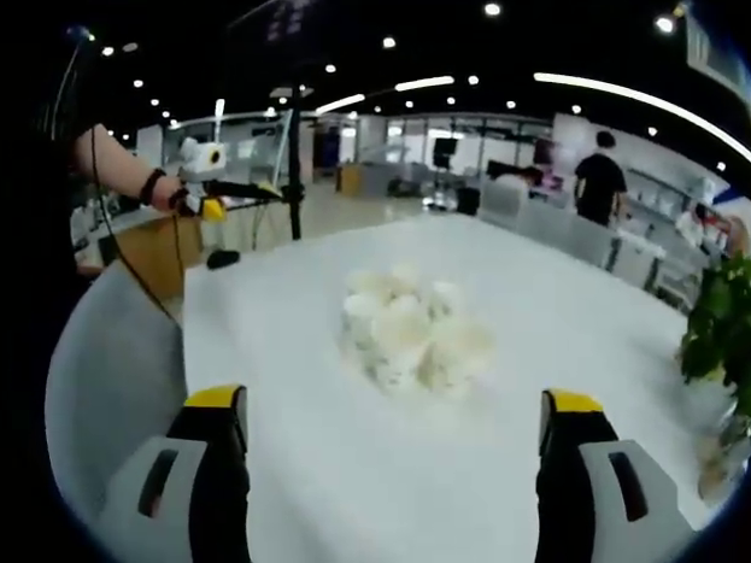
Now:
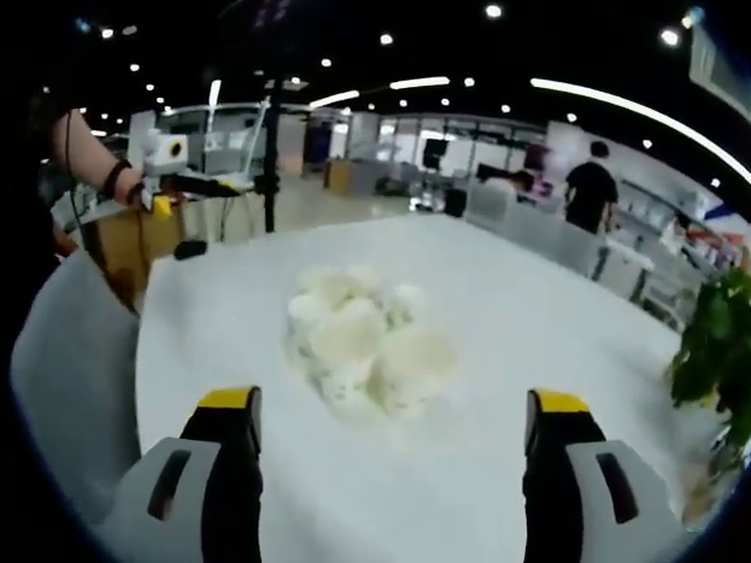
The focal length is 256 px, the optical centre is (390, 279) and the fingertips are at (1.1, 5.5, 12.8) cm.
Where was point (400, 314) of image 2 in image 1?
[441, 307]
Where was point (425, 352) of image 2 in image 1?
[468, 338]
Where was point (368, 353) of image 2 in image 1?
[420, 341]
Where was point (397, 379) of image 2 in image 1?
[445, 361]
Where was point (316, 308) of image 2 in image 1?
[368, 305]
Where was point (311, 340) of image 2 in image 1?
[372, 333]
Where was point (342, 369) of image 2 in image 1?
[399, 357]
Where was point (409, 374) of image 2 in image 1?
[455, 358]
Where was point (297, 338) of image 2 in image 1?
[354, 333]
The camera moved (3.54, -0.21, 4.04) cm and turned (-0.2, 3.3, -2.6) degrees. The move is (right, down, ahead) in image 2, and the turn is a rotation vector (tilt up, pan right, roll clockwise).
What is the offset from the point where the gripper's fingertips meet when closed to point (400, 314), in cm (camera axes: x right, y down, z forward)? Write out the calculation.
In image 1: (441, 307)
Lens distortion: small
Without the rotation = (441, 307) rotated by (0.2, -3.3, 2.6) degrees = (425, 308)
Shift in x = 425 - 400 = 25 px
Pixels from centre = 425 - 390 = 35 px
Depth = (focal length · move right - pixels from centre · move ahead) / shift = (256 · 3.54 - 35 · 4.04) / 25 = (906.24 - 141.4) / 25 = 764.84 / 25 = 30.6 cm
Right of the camera = (x - centre x) · depth / focal length = (400 - 390) · 30.6 / 256 = 1.2 cm
Down from the camera = (y - centre y) · depth / focal length = (314 - 279) · 30.6 / 256 = 4.2 cm
From the fingertips = (right, down, depth) - fingertips = (1.2, 4.2, 30.6) - (1.1, 5.5, 12.8) = (0.1, -1.3, 17.8) cm
Between the fingers? no
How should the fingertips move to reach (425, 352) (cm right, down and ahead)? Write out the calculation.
In image 1: (468, 338)
Lens distortion: too large to triangulate
Depth by eye ≈ 23.7 cm
Right of the camera ≈ 3.3 cm
Down from the camera ≈ 7.0 cm
From the fingertips = (right, down, depth) - fingertips = (3.3, 7.0, 23.7) - (1.1, 5.5, 12.8) = (2.2, 1.5, 10.9) cm
Between the fingers? no
